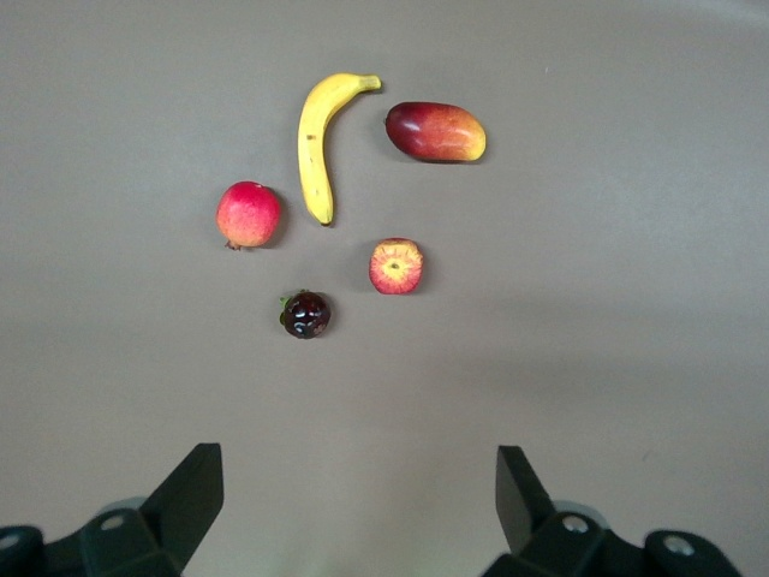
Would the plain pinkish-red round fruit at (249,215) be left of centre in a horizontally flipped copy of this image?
no

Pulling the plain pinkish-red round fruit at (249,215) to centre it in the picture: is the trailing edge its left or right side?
left

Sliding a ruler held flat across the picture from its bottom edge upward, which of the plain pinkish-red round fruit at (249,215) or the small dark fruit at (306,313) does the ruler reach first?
the small dark fruit

